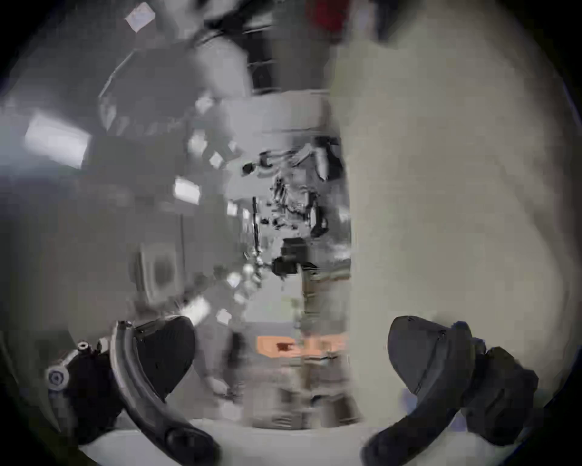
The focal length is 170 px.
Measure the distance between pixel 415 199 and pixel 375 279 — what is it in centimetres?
45.5

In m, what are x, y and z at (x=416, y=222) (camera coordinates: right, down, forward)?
(0.402, -0.036, 0.462)

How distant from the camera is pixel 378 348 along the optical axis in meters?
0.633

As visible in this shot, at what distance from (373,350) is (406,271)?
0.477m

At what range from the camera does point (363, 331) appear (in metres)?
0.826

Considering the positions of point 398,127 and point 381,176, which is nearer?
point 398,127

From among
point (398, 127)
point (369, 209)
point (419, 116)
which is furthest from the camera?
point (369, 209)

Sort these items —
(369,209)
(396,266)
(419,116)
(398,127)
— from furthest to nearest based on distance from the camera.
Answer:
(369,209) > (396,266) > (398,127) > (419,116)

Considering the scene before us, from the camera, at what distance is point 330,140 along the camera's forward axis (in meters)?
2.231

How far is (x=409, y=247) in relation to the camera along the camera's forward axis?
1.661 ft

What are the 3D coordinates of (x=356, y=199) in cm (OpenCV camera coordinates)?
(39.7, -20.5, 98.5)

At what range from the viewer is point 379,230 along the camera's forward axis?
72.3 cm

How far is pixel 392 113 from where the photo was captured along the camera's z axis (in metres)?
0.458

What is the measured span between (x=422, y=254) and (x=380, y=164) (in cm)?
42.6

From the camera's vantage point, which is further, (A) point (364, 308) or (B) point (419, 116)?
(A) point (364, 308)

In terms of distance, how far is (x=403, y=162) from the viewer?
0.484 meters

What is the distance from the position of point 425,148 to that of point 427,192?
0.428 ft

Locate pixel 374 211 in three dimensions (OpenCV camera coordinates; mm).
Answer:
(401, -109, 768)

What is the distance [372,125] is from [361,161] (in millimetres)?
230

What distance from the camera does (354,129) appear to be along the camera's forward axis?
840mm

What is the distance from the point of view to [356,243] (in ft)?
3.367

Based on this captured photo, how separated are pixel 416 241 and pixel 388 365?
53.9cm

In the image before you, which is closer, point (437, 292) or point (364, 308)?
point (437, 292)
